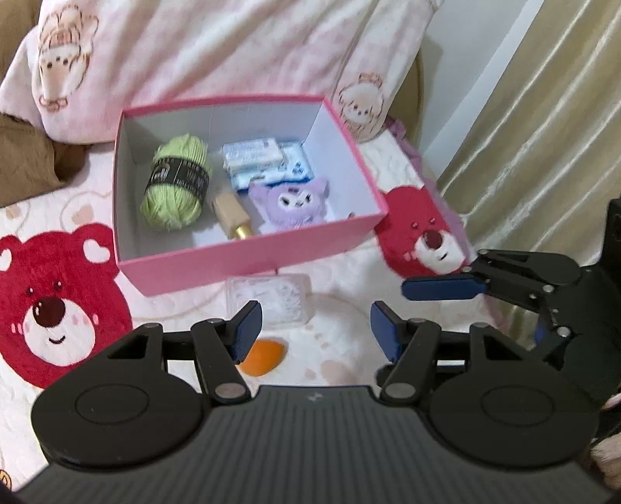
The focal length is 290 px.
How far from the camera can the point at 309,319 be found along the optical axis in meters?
0.341

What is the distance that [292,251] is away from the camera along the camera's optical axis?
1.054 feet

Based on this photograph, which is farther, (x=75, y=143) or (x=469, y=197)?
(x=469, y=197)

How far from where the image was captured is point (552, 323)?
0.129 metres

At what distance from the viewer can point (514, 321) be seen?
62.1 cm

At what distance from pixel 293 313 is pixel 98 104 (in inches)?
14.17

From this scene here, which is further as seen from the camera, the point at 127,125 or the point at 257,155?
the point at 257,155

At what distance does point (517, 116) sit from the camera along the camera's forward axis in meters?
0.530

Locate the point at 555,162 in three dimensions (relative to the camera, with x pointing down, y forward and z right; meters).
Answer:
(-0.200, 0.501, 0.581)

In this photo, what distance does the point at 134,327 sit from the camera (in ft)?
0.880

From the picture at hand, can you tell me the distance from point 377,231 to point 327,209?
3.24 inches

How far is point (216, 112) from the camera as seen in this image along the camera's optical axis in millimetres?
333

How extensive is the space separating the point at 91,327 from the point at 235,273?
187 millimetres

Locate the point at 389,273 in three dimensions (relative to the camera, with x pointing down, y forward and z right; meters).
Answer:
(0.040, 0.406, 0.106)

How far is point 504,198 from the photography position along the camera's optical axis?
65.7cm

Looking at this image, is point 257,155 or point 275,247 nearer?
point 275,247

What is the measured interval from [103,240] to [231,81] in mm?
271
